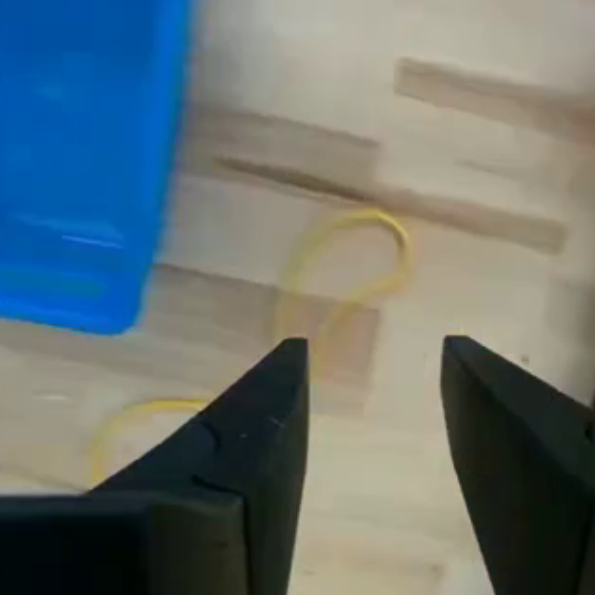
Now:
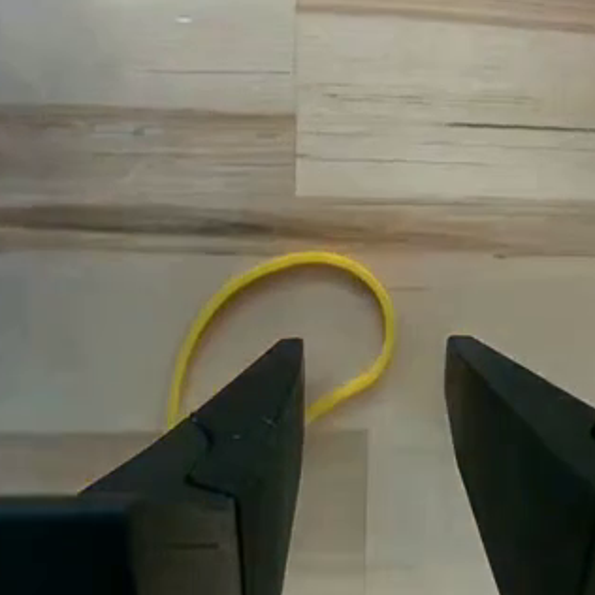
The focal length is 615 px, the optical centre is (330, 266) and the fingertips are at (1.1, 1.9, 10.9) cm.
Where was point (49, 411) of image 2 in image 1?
[230, 270]
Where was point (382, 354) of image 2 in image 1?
[399, 272]
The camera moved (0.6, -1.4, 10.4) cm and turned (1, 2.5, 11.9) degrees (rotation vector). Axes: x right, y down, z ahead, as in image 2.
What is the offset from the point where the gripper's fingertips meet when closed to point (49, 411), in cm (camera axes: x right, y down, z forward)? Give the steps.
In image 1: (230, 270)
Lens distortion: small
With the camera's turn undone = (230, 270) rotated by (-1, -2.5, -11.9) degrees = (206, 304)
Shift in x = 206 − 49 = 157 px
Pixels from centre = 206 − 330 = -124 px
Depth = (focal length × move right − pixels from centre × move ahead) ÷ shift = (615 × 0.6 − (-124) × 10.4) ÷ 157 = (369 − (-1289.6)) ÷ 157 = 1658.6 ÷ 157 = 10.6 cm
Right of the camera = (x − centre x) × depth ÷ focal length = (49 − 330) × 10.6 ÷ 615 = -4.8 cm
Down from the camera = (y − centre y) × depth ÷ focal length = (411 − 266) × 10.6 ÷ 615 = 2.5 cm
Offset = (right, down, depth) − fingertips = (-4.8, 2.5, 10.6) − (1.1, 1.9, 10.9) = (-5.9, 0.6, -0.3) cm
Is that point where the fingertips would close? no
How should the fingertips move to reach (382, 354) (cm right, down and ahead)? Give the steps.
In image 1: (399, 272)
Lens distortion: small
With the camera's turn undone = (399, 272) rotated by (-1, -2.5, -11.9) degrees = (373, 271)
Shift in y = 271 − 354 = -83 px
Pixels from centre = 271 − 266 = 5 px
Depth = (focal length × move down − pixels from centre × move ahead) ÷ shift = (615 × (-1.4) − 5 × 10.4) ÷ (-83) = (-861 − 52) ÷ (-83) = -913 ÷ (-83) = 11.0 cm
Right of the camera = (x − centre x) × depth ÷ focal length = (382 − 330) × 11.0 ÷ 615 = 0.9 cm
Down from the camera = (y − centre y) × depth ÷ focal length = (354 − 266) × 11.0 ÷ 615 = 1.6 cm
Offset = (right, down, depth) − fingertips = (0.9, 1.6, 11.0) − (1.1, 1.9, 10.9) = (-0.2, -0.3, 0.1) cm
Is that point where the fingertips would close? yes
